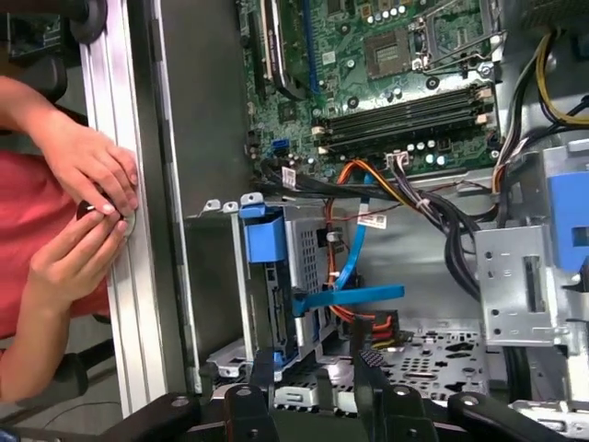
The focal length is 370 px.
What's the depth to the disk seen at (277,308) in cm? -> 25.5
Looking at this photo, would you say the spot at (50,30) is nearer to the camera than the spot at (127,86)? -> no
Find the depth of the spot at (273,298). Measure in cm. -> 25.5
Along the viewing direction, how far away is the spot at (152,160) in cm? -> 27.0
Please tell me the depth of the spot at (434,86) as seen from the camera. Measure in cm. -> 33.1
